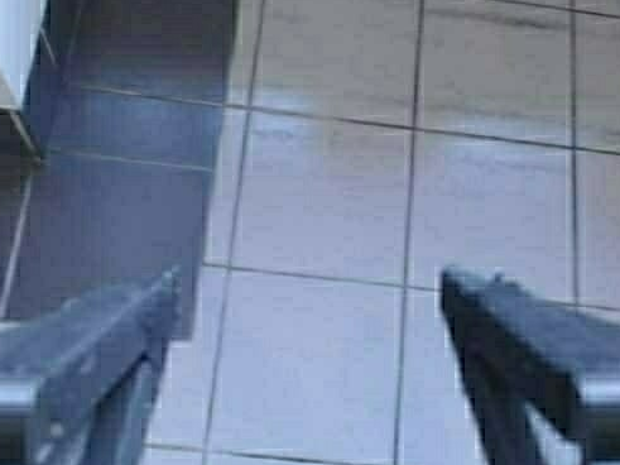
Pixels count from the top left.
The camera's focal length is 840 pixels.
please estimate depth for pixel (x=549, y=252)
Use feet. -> 4.4 ft
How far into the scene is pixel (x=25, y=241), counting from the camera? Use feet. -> 4.3 ft
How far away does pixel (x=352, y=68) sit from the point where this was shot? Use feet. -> 4.6 ft
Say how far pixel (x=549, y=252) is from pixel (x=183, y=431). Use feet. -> 2.1 ft
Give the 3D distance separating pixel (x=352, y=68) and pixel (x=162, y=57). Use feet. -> 1.0 ft
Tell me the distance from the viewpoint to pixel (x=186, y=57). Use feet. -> 4.6 ft
